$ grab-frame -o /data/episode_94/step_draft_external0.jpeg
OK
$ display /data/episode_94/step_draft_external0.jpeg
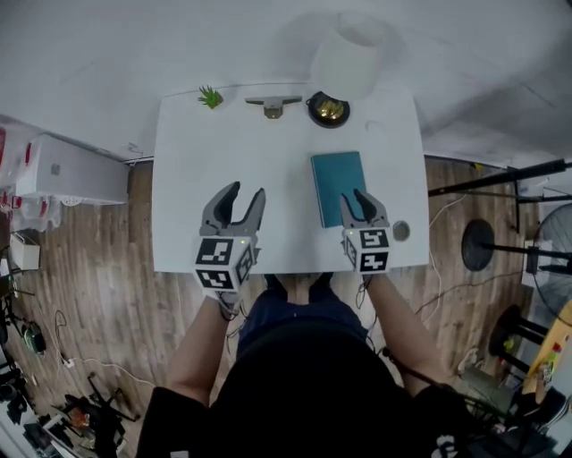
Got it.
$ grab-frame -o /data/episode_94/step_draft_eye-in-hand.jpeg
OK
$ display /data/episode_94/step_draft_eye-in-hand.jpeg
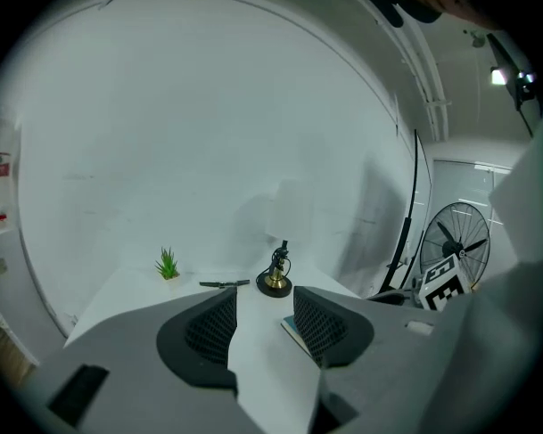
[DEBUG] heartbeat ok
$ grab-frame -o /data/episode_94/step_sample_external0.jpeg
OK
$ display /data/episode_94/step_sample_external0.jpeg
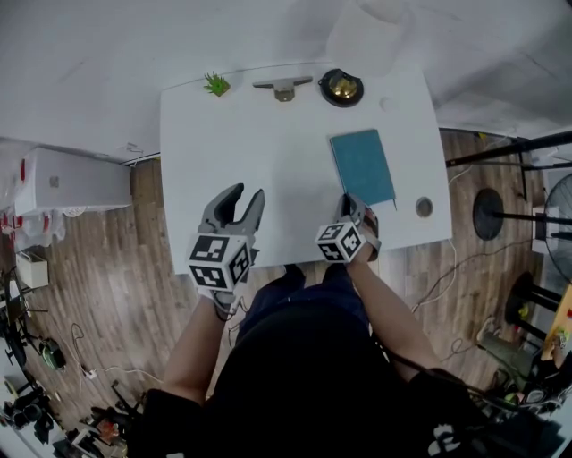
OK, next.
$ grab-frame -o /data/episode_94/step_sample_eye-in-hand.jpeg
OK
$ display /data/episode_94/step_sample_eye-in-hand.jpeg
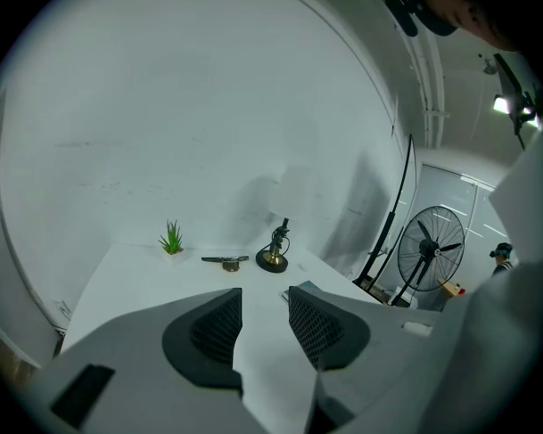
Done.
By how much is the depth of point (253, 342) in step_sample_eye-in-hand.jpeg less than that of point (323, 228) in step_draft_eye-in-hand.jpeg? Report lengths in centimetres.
46.5 cm.
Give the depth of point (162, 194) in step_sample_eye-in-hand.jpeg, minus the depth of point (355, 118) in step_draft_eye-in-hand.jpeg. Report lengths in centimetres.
-31.0 cm.
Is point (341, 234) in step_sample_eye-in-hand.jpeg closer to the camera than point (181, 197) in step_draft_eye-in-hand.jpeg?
No.
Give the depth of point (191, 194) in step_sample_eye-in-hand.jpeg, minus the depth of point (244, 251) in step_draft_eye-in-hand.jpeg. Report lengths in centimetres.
-12.1 cm.
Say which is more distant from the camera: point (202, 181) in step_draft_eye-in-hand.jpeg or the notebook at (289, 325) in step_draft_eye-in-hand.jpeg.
Point (202, 181) in step_draft_eye-in-hand.jpeg.
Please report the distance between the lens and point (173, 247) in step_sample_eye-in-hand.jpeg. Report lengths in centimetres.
32.5 cm.
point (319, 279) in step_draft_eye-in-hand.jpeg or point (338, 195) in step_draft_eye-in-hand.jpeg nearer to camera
Point (319, 279) in step_draft_eye-in-hand.jpeg.
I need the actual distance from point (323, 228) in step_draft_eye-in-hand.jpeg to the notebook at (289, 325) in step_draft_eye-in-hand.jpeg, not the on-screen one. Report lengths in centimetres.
49.6 cm.
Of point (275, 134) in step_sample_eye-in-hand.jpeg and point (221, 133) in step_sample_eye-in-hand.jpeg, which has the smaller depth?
Point (221, 133) in step_sample_eye-in-hand.jpeg.
